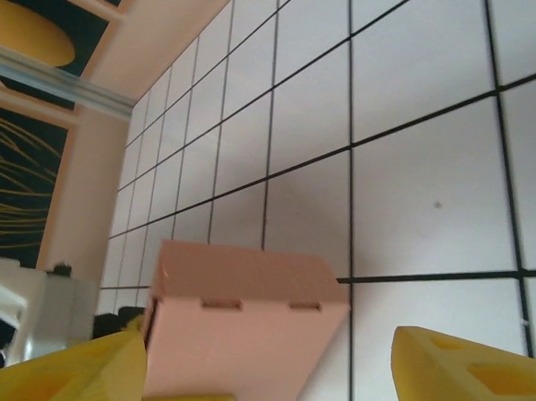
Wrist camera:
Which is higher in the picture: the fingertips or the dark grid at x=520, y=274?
the dark grid at x=520, y=274

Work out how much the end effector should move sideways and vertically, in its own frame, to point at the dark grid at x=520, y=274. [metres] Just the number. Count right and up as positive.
[0.122, -0.030]

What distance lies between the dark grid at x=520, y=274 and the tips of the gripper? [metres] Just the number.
0.146

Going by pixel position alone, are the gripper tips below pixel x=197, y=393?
no

